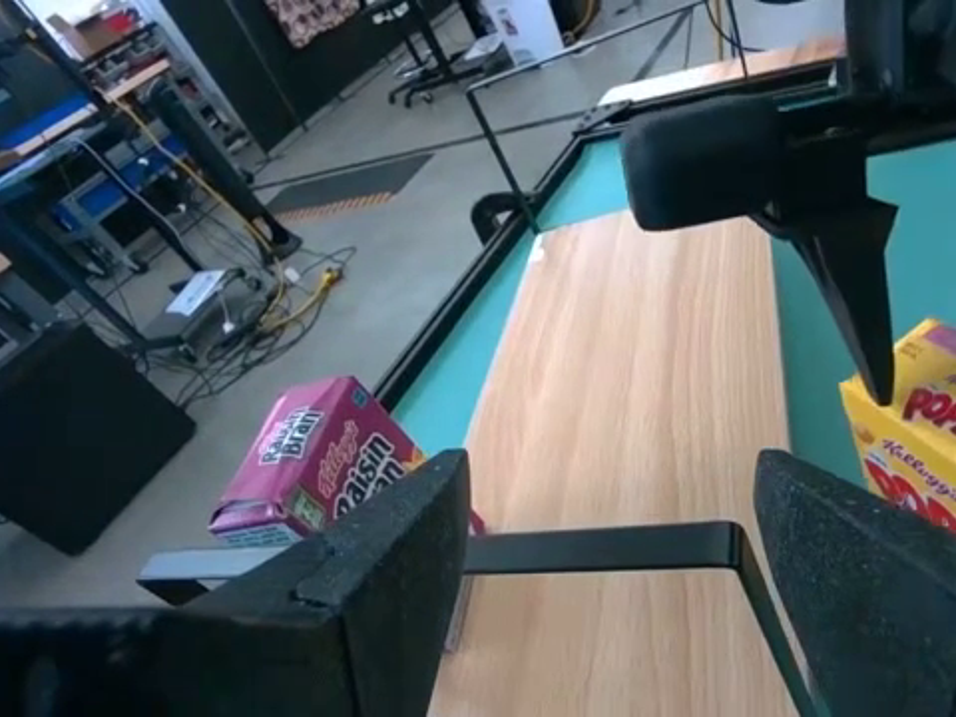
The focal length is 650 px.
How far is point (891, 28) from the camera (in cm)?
15.8
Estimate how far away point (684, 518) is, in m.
0.302
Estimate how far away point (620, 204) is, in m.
0.630
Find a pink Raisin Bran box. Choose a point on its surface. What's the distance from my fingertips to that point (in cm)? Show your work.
Where the fingertips would meet: pixel (616, 478), depth ≈ 11.0 cm
Pink Raisin Bran box: pixel (331, 451), depth ≈ 25.8 cm
Forward = object depth - fingertip depth = 25.8 - 11.0 = 14.8 cm
Right of the fingertips ≈ -10.0 cm
Down from the fingertips ≈ 1.5 cm
Straight-line distance = sqrt(forward^2 + right^2 + down^2) = sqrt(14.8^2 + (-10.0)^2 + 1.5^2) = 17.9 cm
